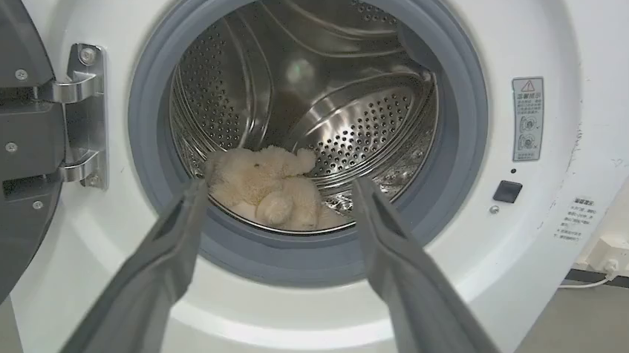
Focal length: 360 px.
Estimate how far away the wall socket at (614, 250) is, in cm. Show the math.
Actual span ≈ 11.4 cm
Endpoints: (600, 271), (623, 238)
Apparent span = √((623 - 600)² + (271 - 238)²) = 40 px
Distance = focal length · actual span / apparent span = 360 · 11.4 / 40 = 102.6 cm
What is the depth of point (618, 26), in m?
0.273
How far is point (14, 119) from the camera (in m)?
0.268
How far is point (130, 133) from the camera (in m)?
0.346
